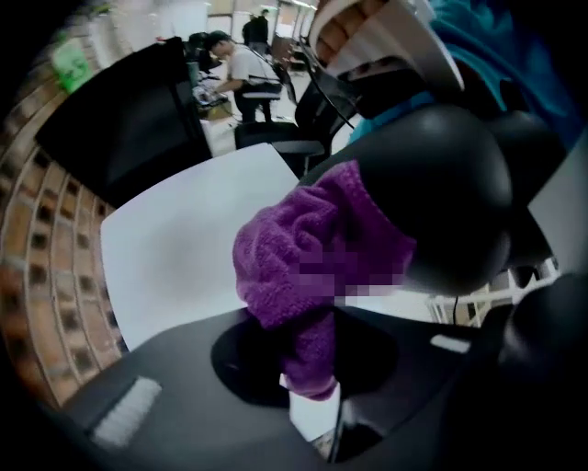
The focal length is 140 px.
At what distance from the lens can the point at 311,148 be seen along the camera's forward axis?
43.8 cm

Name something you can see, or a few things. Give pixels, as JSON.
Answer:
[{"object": "cloth", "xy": [307, 253]}]

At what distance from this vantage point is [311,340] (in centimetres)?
7.8
